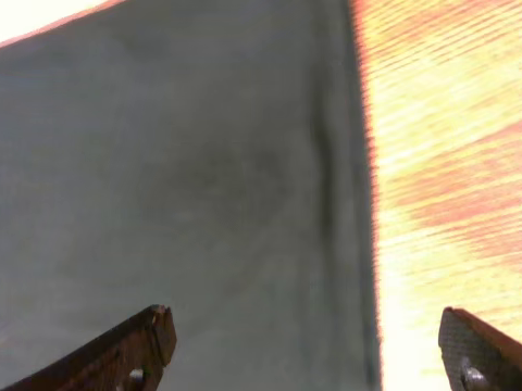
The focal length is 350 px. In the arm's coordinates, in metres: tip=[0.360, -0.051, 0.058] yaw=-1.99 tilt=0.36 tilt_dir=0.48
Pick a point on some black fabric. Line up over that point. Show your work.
Black fabric: at (165, 184)
Spot straight below the gripper: (351, 241)
Error right in the image ≈ -0.099 m
Error up in the image ≈ 0.021 m
Image right, in the arm's axes = (cos(yaw), sin(yaw)) = (cos(-1.99), sin(-1.99)) = (-0.407, -0.913)
Image up, in the arm's axes = (-sin(yaw), cos(yaw)) = (0.913, -0.407)
Move = error right · image right + error up · image up = -0.099 · (-0.407, -0.913) + 0.021 · (0.913, -0.407) = (0.059, 0.082) m
Goal = tip + move = (0.360, -0.051) + (0.059, 0.082) = (0.419, 0.031) m
Length of the move = √(0.059² + 0.082²) = 0.101 m
Already lined up (within 0.02 m)? 0.101 ≥ 0.02, so no
